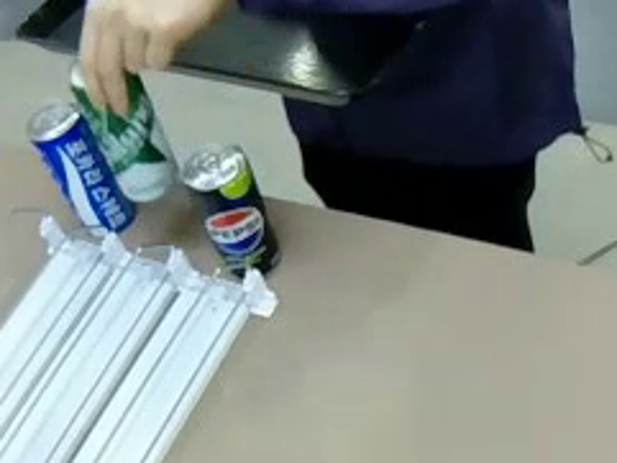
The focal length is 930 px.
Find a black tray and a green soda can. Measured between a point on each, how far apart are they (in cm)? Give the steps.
Black tray: at (323, 62), depth ≈ 71.3 cm
Green soda can: at (131, 139), depth ≈ 71.5 cm
Difference across the image ≈ 16.3 cm
Depth difference = 71.5 − 71.3 = 0.2 cm
Total distance = √(difference across the image² + depth difference²) = √(16.3² + 0.2²) = 16.3 cm
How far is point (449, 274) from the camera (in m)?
0.73
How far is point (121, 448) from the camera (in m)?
0.70
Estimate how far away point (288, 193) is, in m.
2.07
